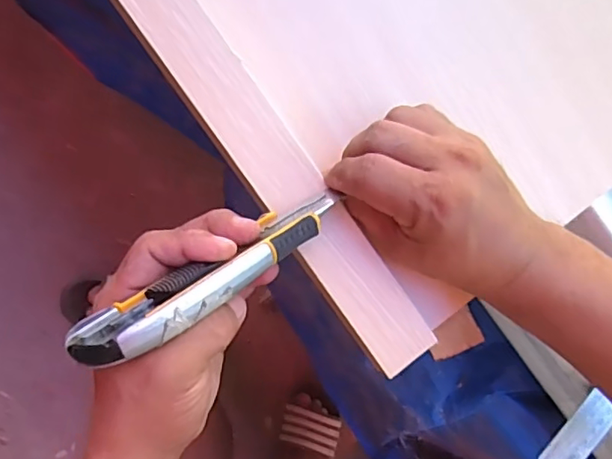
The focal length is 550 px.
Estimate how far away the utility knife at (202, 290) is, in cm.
28.2
